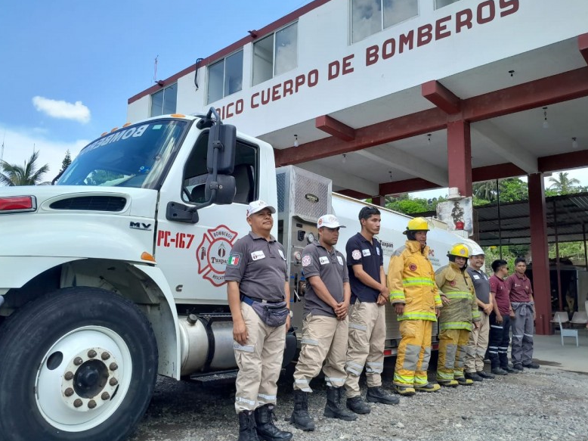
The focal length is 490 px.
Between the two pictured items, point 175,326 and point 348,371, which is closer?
point 175,326

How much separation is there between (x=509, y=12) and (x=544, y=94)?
1.71 metres

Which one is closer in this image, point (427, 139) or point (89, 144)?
point (89, 144)

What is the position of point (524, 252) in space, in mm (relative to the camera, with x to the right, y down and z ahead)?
(20391, 2811, 43325)

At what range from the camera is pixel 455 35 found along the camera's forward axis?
964cm

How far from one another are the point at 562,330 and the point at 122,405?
37.2 ft

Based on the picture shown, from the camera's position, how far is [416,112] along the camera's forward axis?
1130 centimetres

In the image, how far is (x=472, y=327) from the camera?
6670 mm

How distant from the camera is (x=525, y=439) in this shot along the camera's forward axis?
3.92 meters

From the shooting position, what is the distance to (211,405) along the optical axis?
15.9 feet

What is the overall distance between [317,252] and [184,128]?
5.27 ft

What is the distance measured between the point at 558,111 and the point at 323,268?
9.26m

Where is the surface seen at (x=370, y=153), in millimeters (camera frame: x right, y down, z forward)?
(2092, -1815, 13329)

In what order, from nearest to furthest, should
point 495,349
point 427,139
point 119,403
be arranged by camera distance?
point 119,403
point 495,349
point 427,139

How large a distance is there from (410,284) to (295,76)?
27.1 ft

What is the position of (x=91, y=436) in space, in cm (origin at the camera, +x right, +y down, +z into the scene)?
(-123, 131, 297)

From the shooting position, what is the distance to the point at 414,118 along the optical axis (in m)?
11.4

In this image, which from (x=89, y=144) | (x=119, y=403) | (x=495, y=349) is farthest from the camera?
(x=495, y=349)

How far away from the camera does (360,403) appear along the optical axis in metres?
4.62

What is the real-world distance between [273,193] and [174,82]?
42.4 ft

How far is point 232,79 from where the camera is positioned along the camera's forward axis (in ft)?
47.2

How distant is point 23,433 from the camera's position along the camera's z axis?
2686 mm

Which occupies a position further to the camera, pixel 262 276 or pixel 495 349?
pixel 495 349
